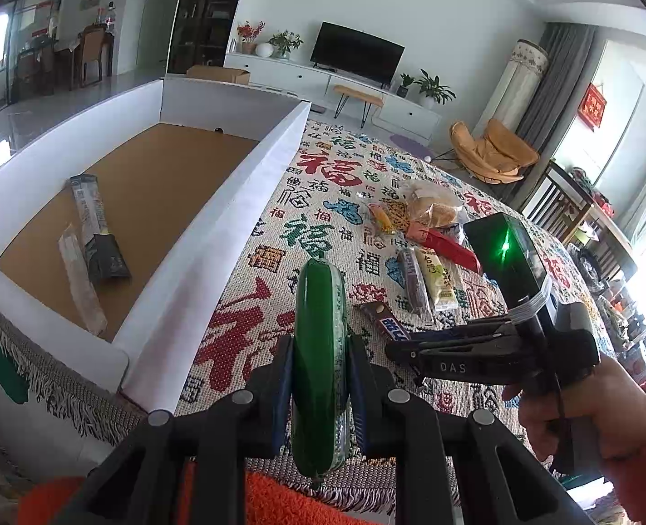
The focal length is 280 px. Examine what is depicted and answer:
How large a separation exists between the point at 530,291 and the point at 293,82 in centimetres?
297.5

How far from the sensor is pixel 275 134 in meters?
0.28

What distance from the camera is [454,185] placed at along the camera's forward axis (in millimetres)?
638

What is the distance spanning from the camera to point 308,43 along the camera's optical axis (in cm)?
224.2

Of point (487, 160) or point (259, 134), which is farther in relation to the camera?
point (487, 160)

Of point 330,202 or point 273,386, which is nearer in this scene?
point 273,386

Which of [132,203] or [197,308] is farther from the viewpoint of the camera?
[132,203]

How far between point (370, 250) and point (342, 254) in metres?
0.05

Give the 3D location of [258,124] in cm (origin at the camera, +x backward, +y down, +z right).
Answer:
(-45.1, -25.0, -11.5)

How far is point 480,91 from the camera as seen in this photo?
2.22 metres

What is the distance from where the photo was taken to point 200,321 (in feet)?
0.63

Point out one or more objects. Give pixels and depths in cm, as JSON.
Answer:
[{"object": "white box", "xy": [224, 213], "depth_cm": 17.3}, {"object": "patterned cloth", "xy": [328, 173], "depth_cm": 46.6}, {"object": "green sausage stick", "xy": [318, 323], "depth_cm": 10.9}]

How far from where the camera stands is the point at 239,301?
247 mm

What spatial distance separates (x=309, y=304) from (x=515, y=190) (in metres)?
2.90

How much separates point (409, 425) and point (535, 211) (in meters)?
2.74

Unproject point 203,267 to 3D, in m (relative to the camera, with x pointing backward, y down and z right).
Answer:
(-0.163, 0.003, -0.074)

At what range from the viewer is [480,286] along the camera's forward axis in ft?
1.23

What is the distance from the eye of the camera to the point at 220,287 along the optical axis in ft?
0.75
